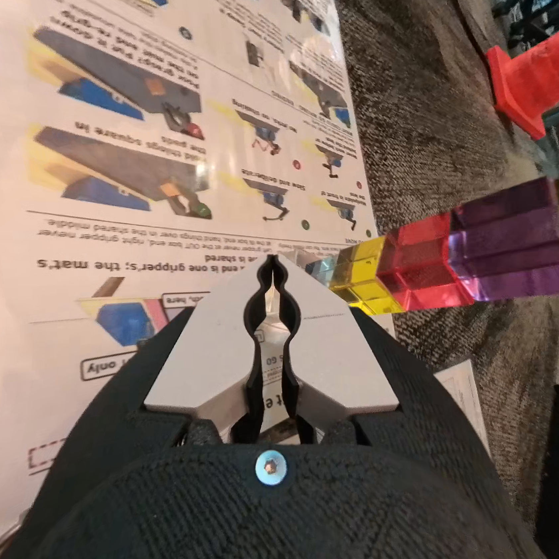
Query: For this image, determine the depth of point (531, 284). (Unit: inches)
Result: around 3.7 inches
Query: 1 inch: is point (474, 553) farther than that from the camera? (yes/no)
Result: yes
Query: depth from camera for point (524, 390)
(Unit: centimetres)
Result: around 52.4 centimetres
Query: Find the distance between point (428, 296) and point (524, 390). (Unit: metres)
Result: around 0.611 metres
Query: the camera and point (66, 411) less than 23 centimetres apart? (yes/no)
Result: yes
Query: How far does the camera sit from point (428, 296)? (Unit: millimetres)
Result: around 118 millimetres
